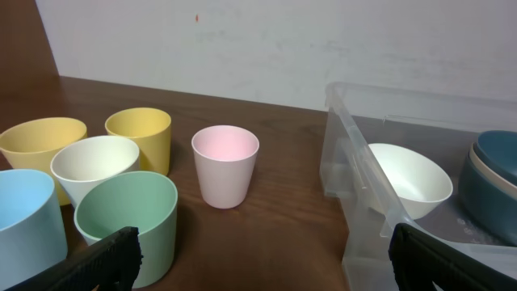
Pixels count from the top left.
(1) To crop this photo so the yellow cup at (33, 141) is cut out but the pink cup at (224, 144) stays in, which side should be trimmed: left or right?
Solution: left
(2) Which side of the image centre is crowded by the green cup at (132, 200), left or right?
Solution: left
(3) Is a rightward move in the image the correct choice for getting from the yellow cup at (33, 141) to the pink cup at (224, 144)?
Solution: yes
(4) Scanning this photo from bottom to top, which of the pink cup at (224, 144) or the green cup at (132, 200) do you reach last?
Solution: the pink cup
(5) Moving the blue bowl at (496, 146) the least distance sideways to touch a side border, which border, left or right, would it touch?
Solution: right
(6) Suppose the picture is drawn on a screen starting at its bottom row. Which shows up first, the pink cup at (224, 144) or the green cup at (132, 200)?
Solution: the green cup
